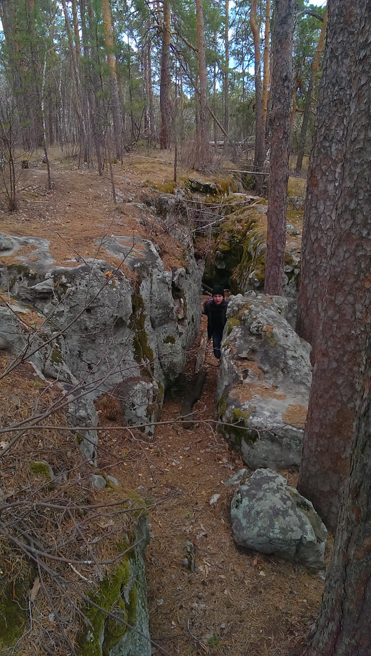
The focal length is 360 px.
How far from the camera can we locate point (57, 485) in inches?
91.8

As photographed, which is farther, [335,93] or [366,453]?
[335,93]

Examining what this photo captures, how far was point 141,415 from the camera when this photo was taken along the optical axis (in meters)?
4.64

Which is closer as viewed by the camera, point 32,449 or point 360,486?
point 360,486

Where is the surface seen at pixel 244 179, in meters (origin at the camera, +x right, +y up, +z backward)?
(2.35, 5.90, -14.29)

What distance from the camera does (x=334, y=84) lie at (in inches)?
175

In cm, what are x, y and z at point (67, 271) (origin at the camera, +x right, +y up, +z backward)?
(-150, 72, -458)

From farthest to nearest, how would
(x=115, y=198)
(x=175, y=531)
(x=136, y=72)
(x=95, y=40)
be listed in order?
(x=136, y=72) > (x=95, y=40) > (x=115, y=198) > (x=175, y=531)

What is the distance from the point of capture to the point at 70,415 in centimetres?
300

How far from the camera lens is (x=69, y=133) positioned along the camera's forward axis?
1350 cm

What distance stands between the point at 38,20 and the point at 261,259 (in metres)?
9.27

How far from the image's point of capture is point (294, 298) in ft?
21.8

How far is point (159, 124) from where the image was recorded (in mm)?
17234

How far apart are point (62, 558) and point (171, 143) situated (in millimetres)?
16364

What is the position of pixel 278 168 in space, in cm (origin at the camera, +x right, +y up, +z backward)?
(143, 246, -557)

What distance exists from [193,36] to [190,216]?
39.5 feet

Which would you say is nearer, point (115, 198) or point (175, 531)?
point (175, 531)

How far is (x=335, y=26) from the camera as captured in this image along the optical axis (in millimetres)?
4230

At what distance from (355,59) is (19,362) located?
2.95 meters

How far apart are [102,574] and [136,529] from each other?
0.63 metres

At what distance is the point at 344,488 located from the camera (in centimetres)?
167

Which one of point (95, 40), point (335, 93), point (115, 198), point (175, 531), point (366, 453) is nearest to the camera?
point (366, 453)

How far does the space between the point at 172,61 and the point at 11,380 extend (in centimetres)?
2011
